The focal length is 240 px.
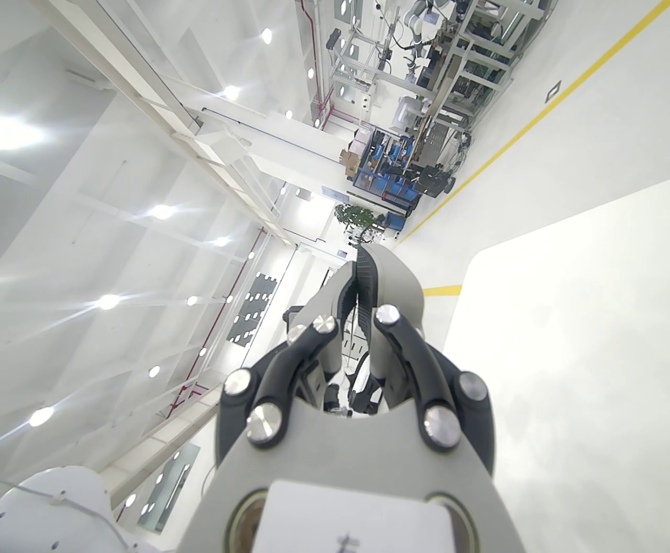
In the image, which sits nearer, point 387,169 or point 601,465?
point 601,465

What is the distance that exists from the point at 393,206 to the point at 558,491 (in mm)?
5229

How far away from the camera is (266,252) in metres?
7.497

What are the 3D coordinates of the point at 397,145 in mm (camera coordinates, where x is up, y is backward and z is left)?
(2154, -4430, -801)

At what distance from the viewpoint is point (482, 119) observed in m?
3.301

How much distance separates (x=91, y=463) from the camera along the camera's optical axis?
14.253 feet

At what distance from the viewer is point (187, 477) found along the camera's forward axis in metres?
5.415

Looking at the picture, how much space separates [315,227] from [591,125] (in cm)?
642.2

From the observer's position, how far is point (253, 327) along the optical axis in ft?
23.214

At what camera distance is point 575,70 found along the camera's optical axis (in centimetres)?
166.7

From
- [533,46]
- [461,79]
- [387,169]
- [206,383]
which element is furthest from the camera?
[206,383]

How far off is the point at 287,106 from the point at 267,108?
571 millimetres

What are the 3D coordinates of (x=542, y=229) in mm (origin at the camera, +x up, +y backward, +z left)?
(56, -445, -359)

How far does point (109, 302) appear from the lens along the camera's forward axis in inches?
157.15

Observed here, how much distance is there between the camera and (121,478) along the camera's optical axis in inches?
174.73

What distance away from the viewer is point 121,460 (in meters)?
4.744

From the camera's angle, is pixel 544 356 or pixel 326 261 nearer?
pixel 544 356

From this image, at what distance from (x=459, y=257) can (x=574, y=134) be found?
1.205 metres

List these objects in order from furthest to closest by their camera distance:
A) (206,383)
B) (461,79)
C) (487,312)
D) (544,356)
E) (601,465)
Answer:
(206,383), (461,79), (487,312), (544,356), (601,465)

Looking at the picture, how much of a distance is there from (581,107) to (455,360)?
1.934m

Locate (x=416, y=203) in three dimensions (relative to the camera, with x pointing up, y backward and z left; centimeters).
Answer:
(121.8, -513.0, -135.1)

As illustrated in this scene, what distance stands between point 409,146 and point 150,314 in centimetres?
611.7

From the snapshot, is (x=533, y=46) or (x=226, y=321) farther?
(x=226, y=321)
